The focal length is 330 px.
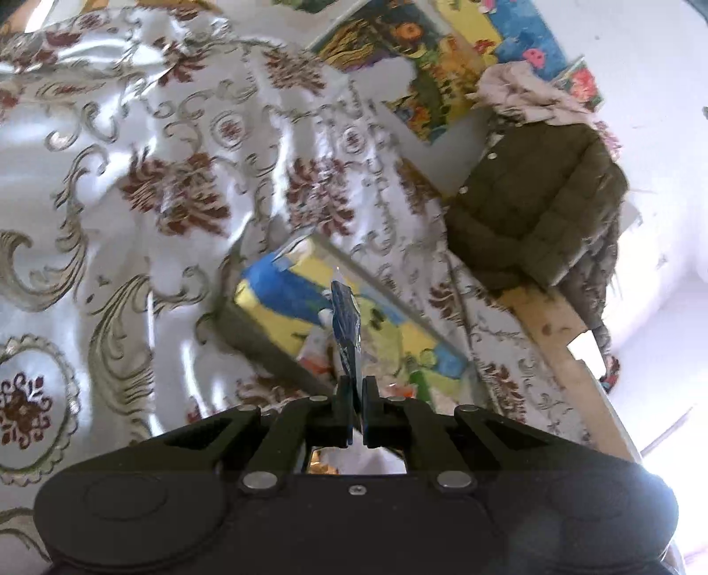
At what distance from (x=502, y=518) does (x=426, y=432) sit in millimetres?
37

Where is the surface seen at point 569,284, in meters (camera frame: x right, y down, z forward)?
(0.577, -0.058, 0.771)

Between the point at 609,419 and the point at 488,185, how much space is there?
67.0cm

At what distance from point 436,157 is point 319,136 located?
680mm

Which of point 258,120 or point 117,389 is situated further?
point 258,120

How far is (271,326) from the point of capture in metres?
0.321

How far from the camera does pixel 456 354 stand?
53.6 centimetres

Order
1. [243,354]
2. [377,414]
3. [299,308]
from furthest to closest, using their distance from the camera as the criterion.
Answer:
[299,308]
[243,354]
[377,414]

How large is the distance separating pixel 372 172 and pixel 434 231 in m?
0.276

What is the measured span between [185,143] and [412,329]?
0.432 metres

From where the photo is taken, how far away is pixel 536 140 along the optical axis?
0.744 metres

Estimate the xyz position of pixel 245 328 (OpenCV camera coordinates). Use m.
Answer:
(-0.090, 0.019, 0.256)

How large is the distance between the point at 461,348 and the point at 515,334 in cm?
16.5

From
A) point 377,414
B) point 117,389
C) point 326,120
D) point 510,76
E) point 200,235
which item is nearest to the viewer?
point 377,414

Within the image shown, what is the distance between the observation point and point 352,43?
776 millimetres

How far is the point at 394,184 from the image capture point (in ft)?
2.176

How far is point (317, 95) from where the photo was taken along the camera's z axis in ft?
1.842

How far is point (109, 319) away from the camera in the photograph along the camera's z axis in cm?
15.5

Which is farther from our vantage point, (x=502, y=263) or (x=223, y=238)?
(x=502, y=263)

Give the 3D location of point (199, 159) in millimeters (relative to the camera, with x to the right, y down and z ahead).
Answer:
(-201, -186, 356)

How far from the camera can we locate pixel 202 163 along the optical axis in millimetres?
355

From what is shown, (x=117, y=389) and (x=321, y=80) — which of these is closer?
(x=117, y=389)

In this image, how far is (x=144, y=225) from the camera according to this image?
207 millimetres
